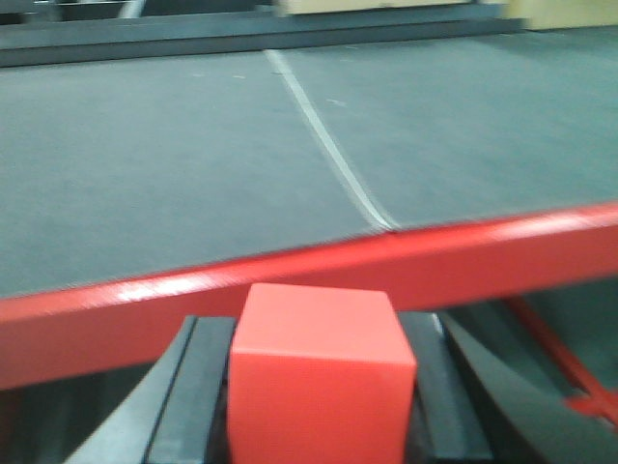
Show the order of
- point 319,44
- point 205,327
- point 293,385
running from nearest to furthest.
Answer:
point 293,385
point 205,327
point 319,44

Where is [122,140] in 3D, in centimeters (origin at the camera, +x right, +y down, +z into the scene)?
(-31.9, -12.6, 81.3)

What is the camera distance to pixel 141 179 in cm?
69.9

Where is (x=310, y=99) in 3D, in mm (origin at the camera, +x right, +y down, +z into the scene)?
(2, -236, 973)

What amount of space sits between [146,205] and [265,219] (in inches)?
6.58

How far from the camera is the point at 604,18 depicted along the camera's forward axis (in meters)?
1.42

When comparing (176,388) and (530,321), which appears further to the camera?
(530,321)

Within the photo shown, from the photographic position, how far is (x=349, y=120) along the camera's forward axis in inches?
34.49

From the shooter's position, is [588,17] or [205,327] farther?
[588,17]

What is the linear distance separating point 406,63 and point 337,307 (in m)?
1.13

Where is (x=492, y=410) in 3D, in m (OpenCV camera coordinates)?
(0.041, 0.044, 0.108)

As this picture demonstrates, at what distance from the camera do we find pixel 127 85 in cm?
105.8

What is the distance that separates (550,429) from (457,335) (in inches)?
1.52

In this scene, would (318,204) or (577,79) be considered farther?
(577,79)

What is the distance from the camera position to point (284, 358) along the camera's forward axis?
0.401 feet

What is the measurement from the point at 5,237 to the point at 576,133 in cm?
83.6

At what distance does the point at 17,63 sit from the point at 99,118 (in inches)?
19.57

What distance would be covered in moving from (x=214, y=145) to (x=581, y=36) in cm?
114.3

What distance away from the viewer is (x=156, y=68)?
1.17m

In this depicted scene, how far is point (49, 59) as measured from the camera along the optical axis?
1.21 metres

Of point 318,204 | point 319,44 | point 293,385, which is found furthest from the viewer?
point 319,44

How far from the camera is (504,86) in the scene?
101.1cm

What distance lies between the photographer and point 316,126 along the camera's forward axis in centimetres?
85.7
